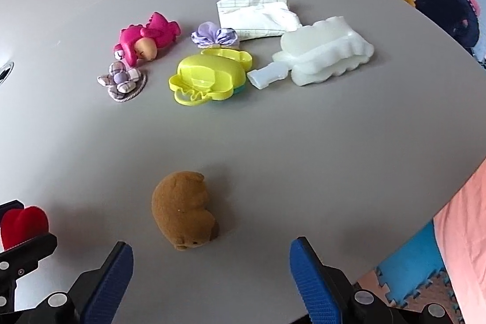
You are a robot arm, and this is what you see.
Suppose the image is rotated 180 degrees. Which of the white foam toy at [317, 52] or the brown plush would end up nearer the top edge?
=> the brown plush
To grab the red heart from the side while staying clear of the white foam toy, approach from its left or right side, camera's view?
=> left
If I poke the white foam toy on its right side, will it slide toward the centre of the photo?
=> yes
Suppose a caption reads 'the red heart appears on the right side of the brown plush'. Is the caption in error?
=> yes
